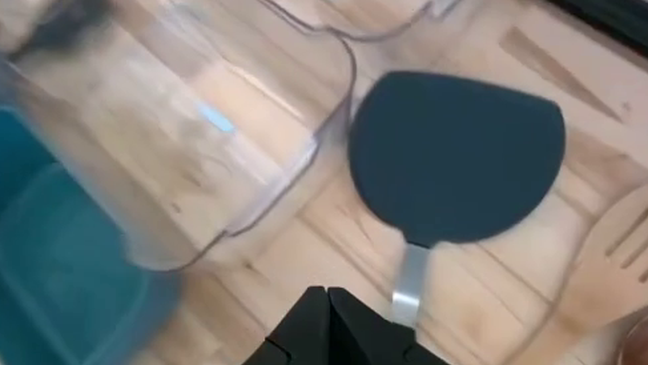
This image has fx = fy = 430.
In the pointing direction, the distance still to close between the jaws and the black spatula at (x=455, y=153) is 21.1 centimeters.
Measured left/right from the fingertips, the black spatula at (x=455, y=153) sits 11.0 centimeters to the right.
